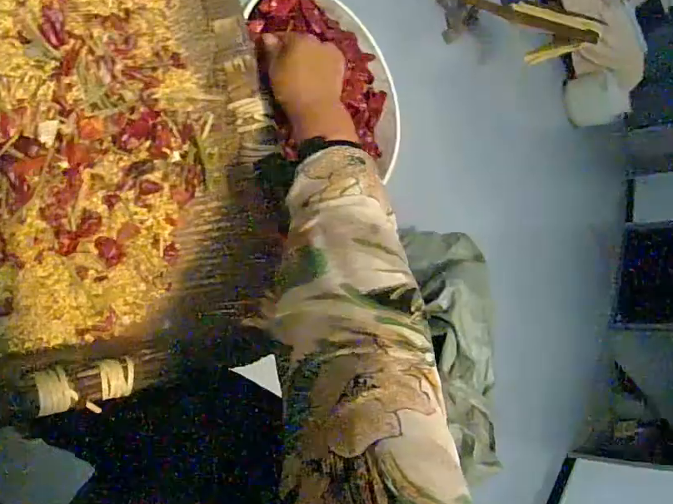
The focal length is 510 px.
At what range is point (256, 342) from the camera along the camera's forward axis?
0.46m

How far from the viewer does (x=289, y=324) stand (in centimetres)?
36.5

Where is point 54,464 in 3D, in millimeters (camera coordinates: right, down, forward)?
(-204, 171, 328)

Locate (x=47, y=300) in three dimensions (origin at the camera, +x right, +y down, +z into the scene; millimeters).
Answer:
(-256, 46, 406)

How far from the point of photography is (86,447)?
35.2 centimetres

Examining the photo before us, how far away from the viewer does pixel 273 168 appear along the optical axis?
1.633ft

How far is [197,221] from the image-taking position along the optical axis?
1.622 feet

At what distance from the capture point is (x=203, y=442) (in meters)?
0.41

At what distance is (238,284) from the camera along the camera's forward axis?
0.48 m

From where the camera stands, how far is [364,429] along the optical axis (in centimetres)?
26.9

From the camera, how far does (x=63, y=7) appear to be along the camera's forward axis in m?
0.41
